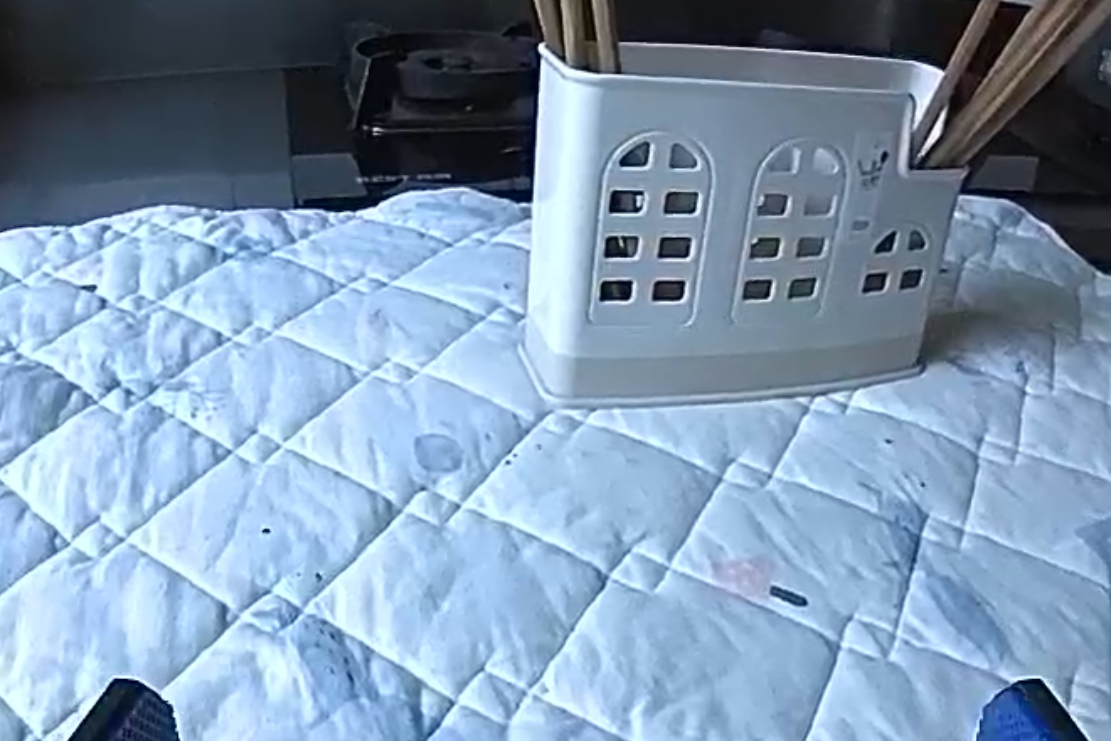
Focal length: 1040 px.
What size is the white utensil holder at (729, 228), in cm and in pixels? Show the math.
Actual span ≈ 15.8 cm
Edges: (734, 400), (754, 48)
Apparent span = √((754 - 734)² + (400 - 48)²) = 353 px
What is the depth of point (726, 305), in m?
0.431
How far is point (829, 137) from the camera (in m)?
0.401
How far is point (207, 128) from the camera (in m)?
0.837
